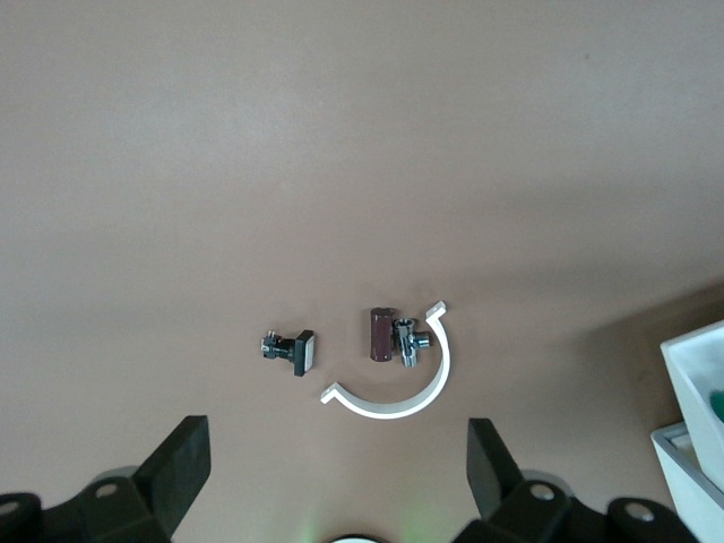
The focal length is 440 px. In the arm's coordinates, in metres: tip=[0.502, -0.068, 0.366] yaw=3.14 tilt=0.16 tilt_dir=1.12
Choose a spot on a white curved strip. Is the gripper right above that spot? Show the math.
White curved strip: at (405, 407)
Going straight down, the gripper lands at: (378, 255)
Offset right in the image ≈ 0.032 m
Offset up in the image ≈ -0.195 m
Image right, in the arm's axes = (cos(yaw), sin(yaw)) = (cos(3.14), sin(3.14)) = (-1.000, 0.002)
Image up, in the arm's axes = (-sin(yaw), cos(yaw)) = (-0.002, -1.000)
Move = offset right * image right + offset up * image up = 0.032 * (-1.000, 0.002) + (-0.195) * (-0.002, -1.000) = (-0.032, 0.195) m
New position = tip + move = (0.502, -0.068) + (-0.032, 0.195) = (0.470, 0.127) m
Length of the move = sqrt((-0.032)^2 + 0.195^2) = 0.198 m
Lined up (within 0.02 m)? 0.198 >= 0.02, so no
